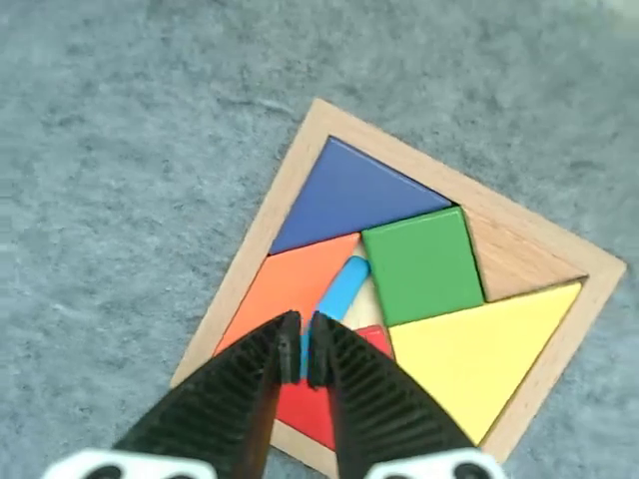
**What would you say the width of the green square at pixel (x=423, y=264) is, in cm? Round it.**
Best guess: 4 cm.

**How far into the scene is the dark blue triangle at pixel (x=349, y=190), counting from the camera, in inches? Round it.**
It's 6 in away.

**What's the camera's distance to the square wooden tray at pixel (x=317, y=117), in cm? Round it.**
That's 16 cm.

